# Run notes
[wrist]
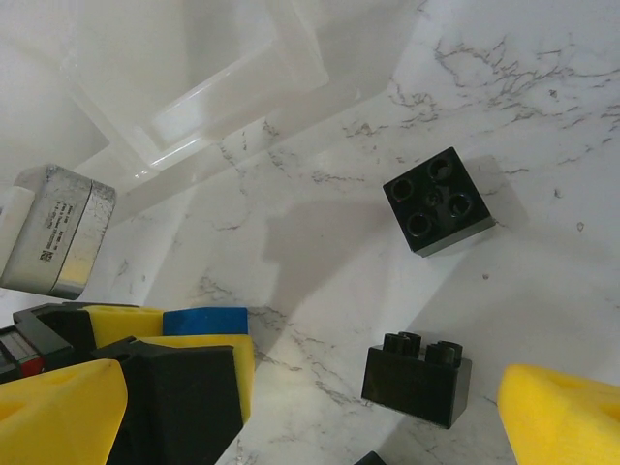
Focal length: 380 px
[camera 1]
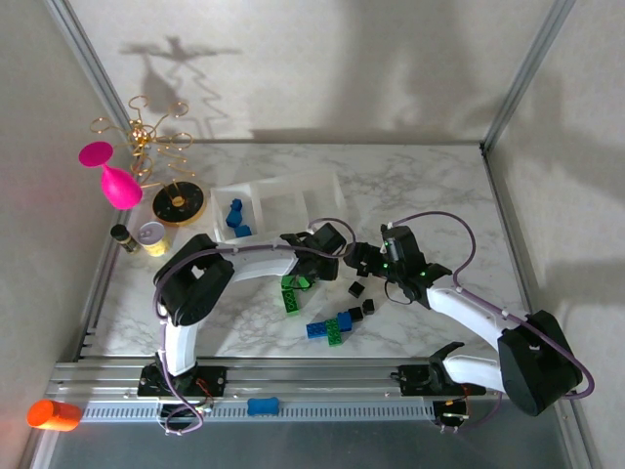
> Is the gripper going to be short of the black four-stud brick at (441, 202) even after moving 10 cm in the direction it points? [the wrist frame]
no
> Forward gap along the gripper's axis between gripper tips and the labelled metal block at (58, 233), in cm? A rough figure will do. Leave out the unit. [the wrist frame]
4
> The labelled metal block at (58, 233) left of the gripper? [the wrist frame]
yes
